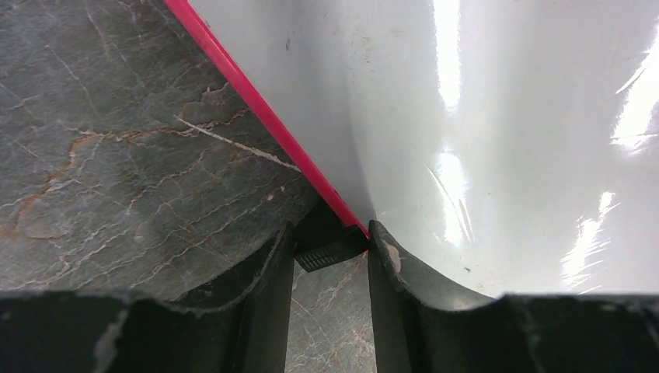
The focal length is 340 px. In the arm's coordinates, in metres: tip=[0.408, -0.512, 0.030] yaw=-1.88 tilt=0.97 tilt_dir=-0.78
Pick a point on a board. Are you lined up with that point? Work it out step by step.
Board: pixel (506, 116)
Going straight down, the gripper lands at: (330, 229)
Offset right in the picture ≈ 0.075 m
Offset up in the picture ≈ 0.051 m
Picture right, in the arm's axes = (cos(yaw), sin(yaw)) = (cos(-1.88), sin(-1.88)) = (-0.304, -0.953)
Picture up, in the arm's axes = (-sin(yaw), cos(yaw)) = (0.953, -0.304)
Move = offset right × picture right + offset up × picture up = 0.075 × (-0.304, -0.953) + 0.051 × (0.953, -0.304) = (0.026, -0.087) m
Goal = tip + move = (0.408, -0.512) + (0.026, -0.087) = (0.434, -0.599) m
Length of the move = √(0.026² + (-0.087)²) = 0.091 m
Lined up (within 0.02 m)? 0.091 ≥ 0.02, so no
